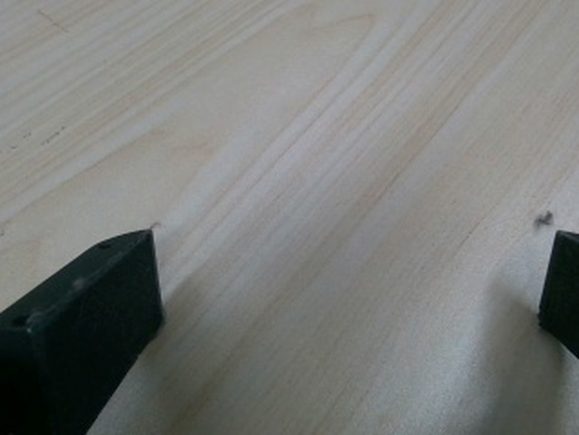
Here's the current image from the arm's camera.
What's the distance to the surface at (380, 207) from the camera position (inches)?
4 inches
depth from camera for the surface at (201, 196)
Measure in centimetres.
11 centimetres
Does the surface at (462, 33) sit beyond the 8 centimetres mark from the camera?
yes
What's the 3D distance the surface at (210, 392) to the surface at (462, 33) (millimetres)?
143 millimetres
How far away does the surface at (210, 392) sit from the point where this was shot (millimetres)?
90 millimetres
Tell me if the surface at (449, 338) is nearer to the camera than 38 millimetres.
no
